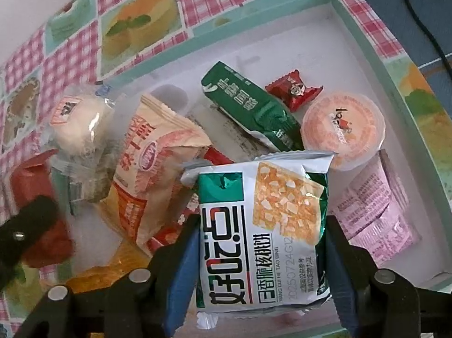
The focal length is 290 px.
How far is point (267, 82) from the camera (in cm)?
22.7
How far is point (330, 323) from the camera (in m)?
0.14
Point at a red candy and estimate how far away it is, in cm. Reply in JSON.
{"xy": [294, 90], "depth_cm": 20.0}
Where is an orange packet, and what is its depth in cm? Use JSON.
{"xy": [156, 172], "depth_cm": 16.5}
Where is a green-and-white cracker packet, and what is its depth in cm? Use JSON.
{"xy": [263, 232], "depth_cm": 10.8}
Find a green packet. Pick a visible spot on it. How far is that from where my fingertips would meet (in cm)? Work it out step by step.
Where the fingertips would meet: pixel (260, 224), depth ≈ 12.9 cm
Green packet: pixel (249, 106), depth ≈ 16.9 cm
Forward = object depth - fingertip depth = 16.9 - 12.9 = 4.0 cm
Right of the fingertips ≈ -0.6 cm
Down from the fingertips ≈ -5.9 cm
Total distance = sqrt(forward^2 + right^2 + down^2) = sqrt(4.0^2 + (-0.6)^2 + (-5.9)^2) = 7.2 cm
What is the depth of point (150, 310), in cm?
6.6
